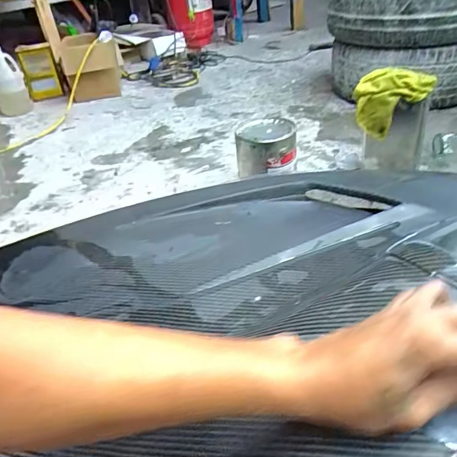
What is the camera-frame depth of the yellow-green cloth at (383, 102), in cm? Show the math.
Edges: (368, 134), (432, 74)
Actual span across the line of sight ~ 24.3 cm
Span in pixels = sqrt((432 - 368)**2 + (134 - 74)**2) = 88 px
Focal length ~ 440 px
Depth = focal length * actual span / span in pixels = 440 * 24.3 / 88 = 121.5 cm
